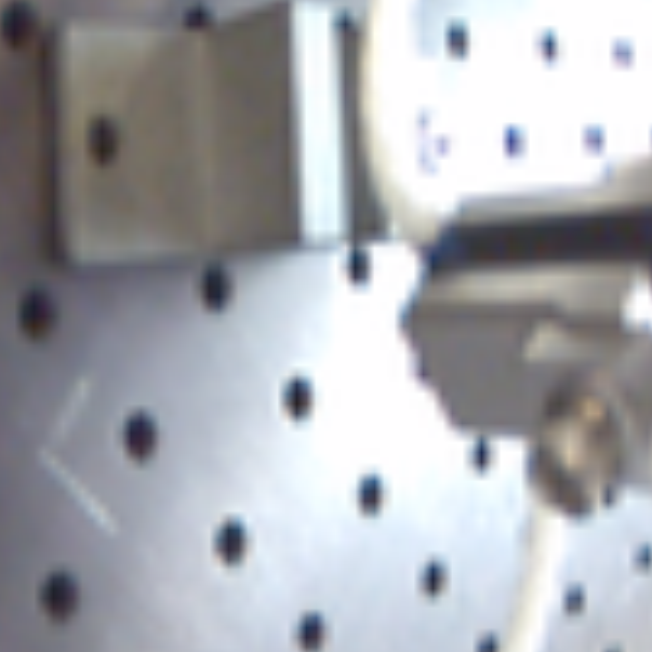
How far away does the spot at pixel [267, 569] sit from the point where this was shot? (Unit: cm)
18.8 cm
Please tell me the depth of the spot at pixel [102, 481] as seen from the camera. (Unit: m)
0.165 m
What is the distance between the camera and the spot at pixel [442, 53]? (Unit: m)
0.221 m
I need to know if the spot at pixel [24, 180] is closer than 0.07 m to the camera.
nope
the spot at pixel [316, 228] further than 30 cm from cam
nope
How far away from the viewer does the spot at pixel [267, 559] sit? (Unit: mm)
188 mm
